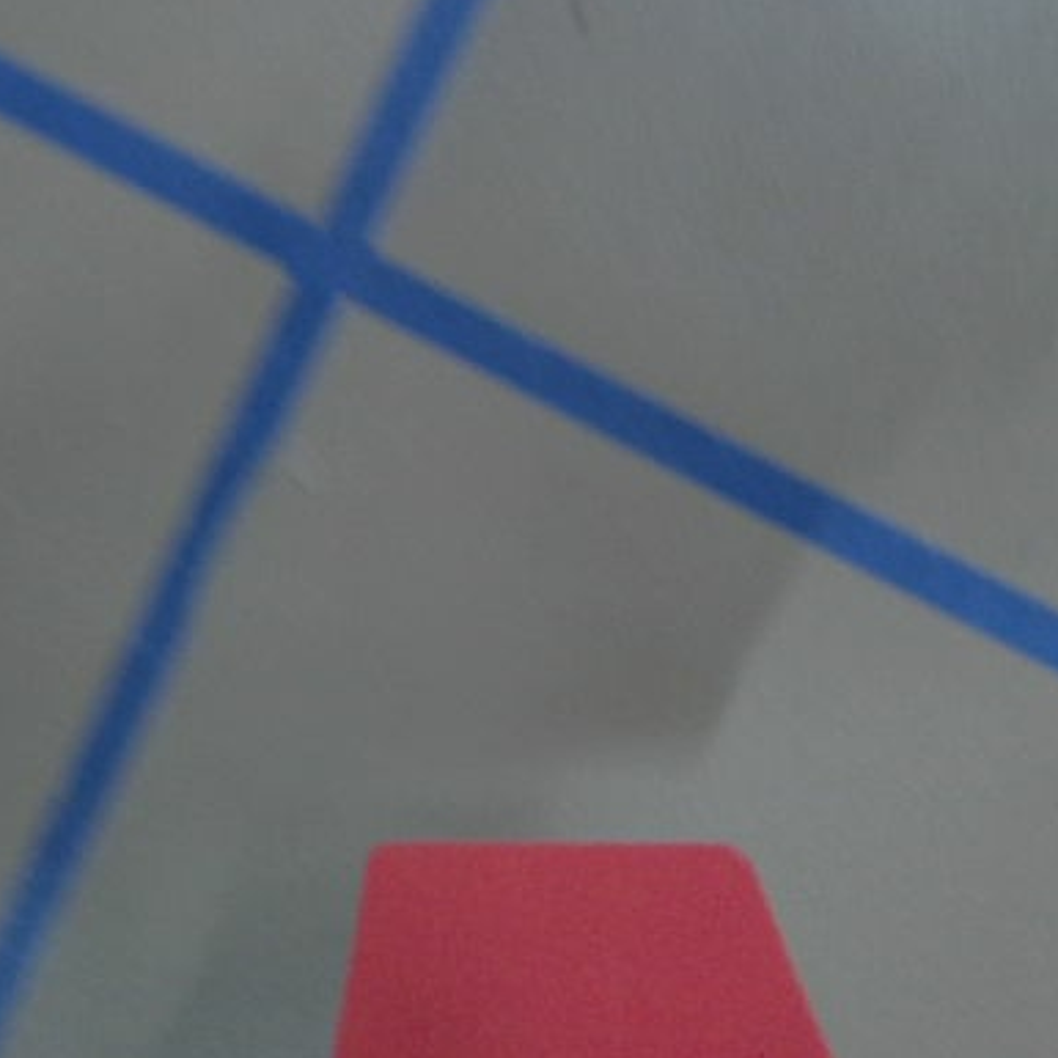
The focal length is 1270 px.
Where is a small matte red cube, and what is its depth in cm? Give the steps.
Position in the image: (526, 974)
Opposite edges: (350, 976), (795, 976)
Size in the image = 795 - 350 = 445 px
Real size: about 4.9 cm
Distance = focal length * real size / size in the image = 1270 * 4.9 / 445 = 14.0 cm
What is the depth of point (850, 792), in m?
0.242
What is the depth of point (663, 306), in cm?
23.3
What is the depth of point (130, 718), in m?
0.249
